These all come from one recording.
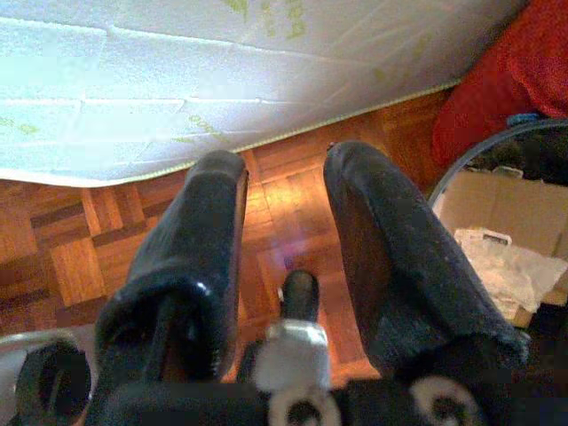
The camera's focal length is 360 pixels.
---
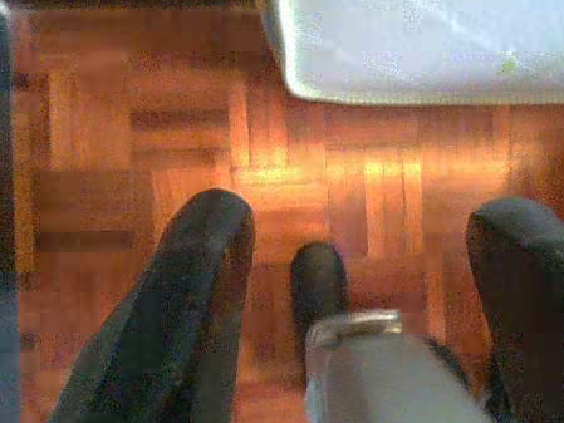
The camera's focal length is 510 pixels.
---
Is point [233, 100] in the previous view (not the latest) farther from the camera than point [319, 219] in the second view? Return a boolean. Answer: False
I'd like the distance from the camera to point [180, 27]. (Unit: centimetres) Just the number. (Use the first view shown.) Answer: 23
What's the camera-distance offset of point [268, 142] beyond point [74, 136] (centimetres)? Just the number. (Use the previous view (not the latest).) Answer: 29
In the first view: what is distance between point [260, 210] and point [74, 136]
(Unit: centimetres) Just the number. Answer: 40
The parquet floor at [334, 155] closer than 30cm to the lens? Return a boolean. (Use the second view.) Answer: False
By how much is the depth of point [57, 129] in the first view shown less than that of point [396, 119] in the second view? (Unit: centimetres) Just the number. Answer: 33
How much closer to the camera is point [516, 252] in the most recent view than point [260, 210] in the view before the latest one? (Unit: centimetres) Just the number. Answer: 62
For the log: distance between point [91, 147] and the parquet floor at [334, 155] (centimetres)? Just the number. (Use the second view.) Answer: 31
